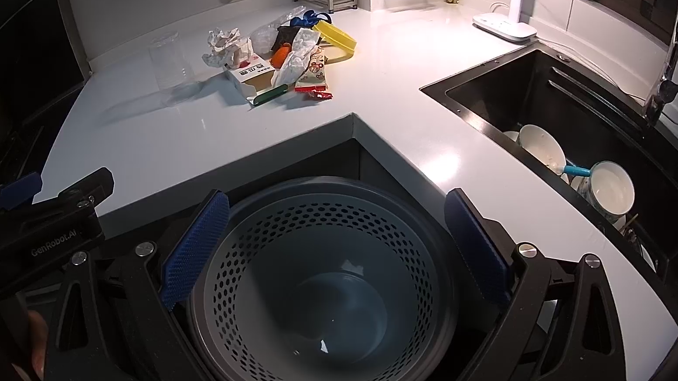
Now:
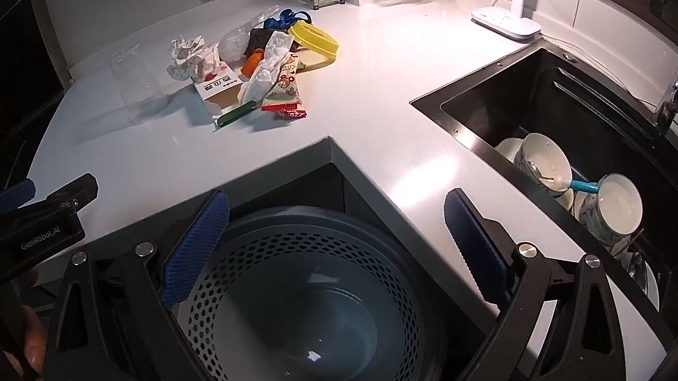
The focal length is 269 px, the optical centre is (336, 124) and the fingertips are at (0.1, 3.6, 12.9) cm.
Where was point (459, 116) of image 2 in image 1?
[463, 103]
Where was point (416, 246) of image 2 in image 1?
[435, 203]
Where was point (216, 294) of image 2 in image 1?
[239, 265]
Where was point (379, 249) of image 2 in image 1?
[397, 213]
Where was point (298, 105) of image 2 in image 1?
[325, 88]
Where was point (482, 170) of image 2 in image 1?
[493, 150]
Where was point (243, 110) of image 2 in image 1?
[276, 92]
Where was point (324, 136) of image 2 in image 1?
[349, 113]
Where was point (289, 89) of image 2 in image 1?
[319, 73]
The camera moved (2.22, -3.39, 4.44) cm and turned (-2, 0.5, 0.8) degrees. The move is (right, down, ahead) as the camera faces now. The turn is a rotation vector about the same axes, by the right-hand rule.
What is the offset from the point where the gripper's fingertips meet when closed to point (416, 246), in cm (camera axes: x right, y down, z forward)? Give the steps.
Match in image 1: (435, 203)
Lens distortion: too large to triangulate
Depth ≈ 18.0 cm
Right of the camera ≈ 5.9 cm
Down from the camera ≈ 9.2 cm
From the fingertips = (right, down, depth) - fingertips = (5.9, 9.2, 18.0) - (0.1, 3.6, 12.9) = (5.8, 5.6, 5.1) cm
Is that point where the fingertips would close? no
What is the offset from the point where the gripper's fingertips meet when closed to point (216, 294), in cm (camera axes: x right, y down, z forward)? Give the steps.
Match in image 1: (239, 265)
Lens distortion: too large to triangulate
Depth ≈ 25.1 cm
Right of the camera ≈ -14.6 cm
Down from the camera ≈ 20.6 cm
From the fingertips = (right, down, depth) - fingertips = (-14.6, 20.6, 25.1) - (0.1, 3.6, 12.9) = (-14.7, 17.0, 12.2) cm
Is that point where the fingertips would close? no
